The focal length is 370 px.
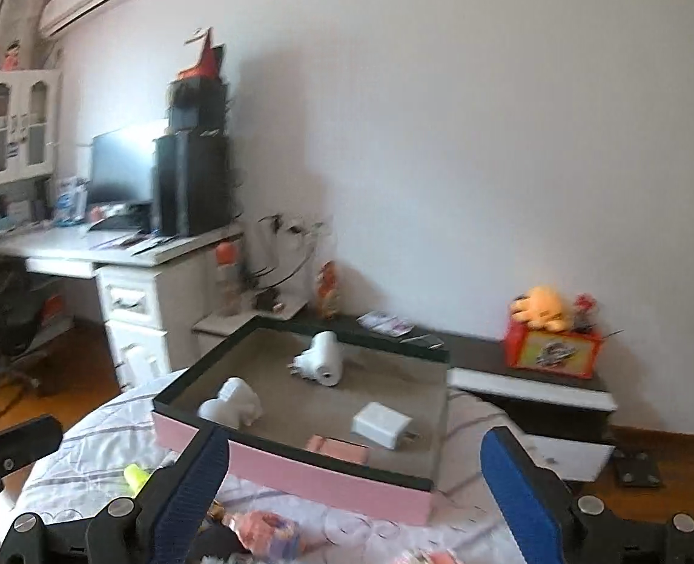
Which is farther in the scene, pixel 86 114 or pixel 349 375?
pixel 86 114

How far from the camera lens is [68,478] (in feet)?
0.830

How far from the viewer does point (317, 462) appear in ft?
0.897

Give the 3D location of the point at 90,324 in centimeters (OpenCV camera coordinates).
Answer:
(-163.5, 21.3, 196.8)

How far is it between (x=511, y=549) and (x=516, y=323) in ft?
3.424

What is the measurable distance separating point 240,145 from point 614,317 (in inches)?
64.18

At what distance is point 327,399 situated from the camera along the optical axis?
1.409 feet

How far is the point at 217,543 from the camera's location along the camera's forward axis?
222mm

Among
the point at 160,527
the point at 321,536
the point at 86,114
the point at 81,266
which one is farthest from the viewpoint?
the point at 86,114

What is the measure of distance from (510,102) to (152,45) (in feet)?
5.289

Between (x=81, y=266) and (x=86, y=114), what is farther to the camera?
(x=86, y=114)

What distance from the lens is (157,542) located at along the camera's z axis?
0.182 feet

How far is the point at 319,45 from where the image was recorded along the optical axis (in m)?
1.225

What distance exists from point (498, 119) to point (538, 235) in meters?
0.439

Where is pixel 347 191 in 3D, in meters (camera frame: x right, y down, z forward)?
(0.003, -0.335, 1.348)

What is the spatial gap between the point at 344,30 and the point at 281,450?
1.424 m

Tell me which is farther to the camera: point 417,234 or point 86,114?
point 86,114

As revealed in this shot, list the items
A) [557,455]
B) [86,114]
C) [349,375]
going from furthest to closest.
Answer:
[86,114] → [557,455] → [349,375]

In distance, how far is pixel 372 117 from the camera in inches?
49.42

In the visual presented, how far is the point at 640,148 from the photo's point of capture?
39.74 inches

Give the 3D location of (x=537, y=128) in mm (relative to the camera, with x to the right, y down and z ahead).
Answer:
(657, -563, 1116)

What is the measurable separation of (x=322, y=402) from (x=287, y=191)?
1.116 m

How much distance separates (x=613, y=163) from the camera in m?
1.061
